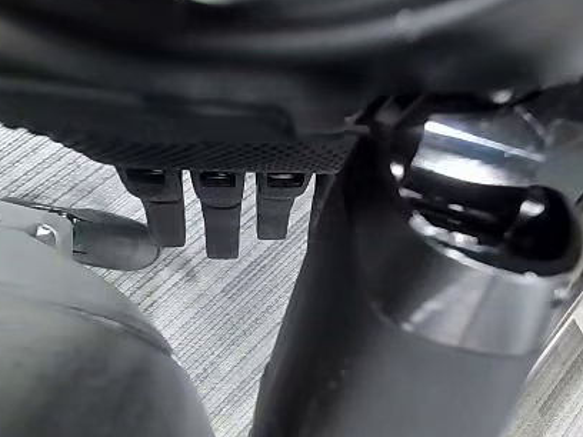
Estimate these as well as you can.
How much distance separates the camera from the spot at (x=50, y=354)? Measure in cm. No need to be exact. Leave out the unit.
11
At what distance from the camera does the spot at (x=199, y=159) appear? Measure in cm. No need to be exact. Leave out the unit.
9
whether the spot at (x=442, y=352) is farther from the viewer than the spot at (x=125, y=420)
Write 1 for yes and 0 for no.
0
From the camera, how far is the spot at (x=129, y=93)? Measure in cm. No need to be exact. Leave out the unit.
6
